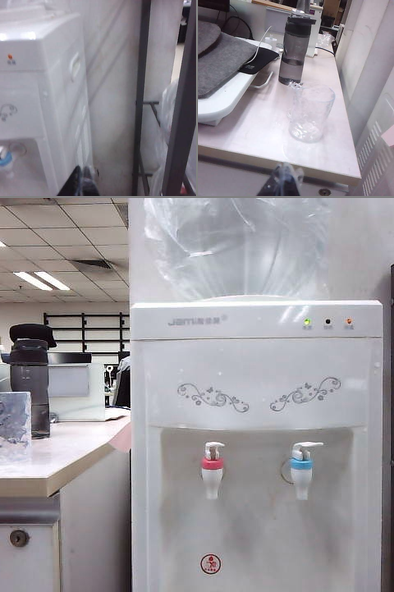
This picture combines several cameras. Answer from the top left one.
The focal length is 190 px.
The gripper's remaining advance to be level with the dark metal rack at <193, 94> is 0.10 meters.
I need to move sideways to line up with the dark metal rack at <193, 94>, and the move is 0.10 meters to the right.
